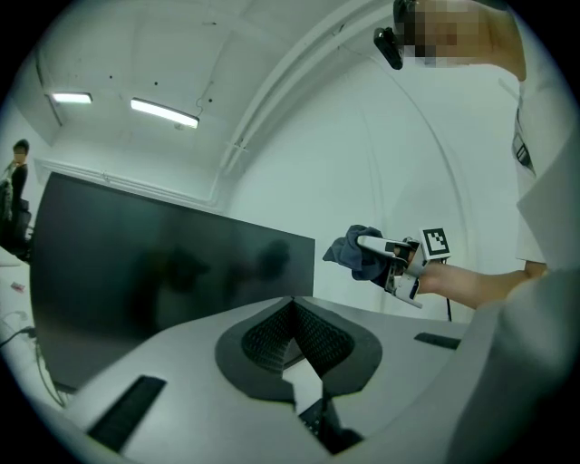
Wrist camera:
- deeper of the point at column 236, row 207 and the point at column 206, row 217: the point at column 236, row 207
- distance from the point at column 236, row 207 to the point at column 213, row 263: 234 centimetres
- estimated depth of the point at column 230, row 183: 295 centimetres
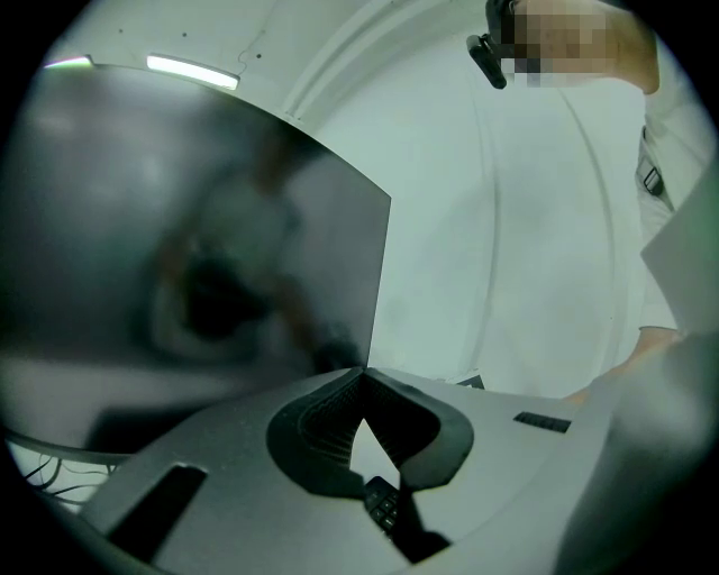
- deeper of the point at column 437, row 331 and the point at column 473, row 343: the point at column 437, row 331
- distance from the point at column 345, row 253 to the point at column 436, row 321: 34 centimetres
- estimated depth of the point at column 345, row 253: 20 centimetres
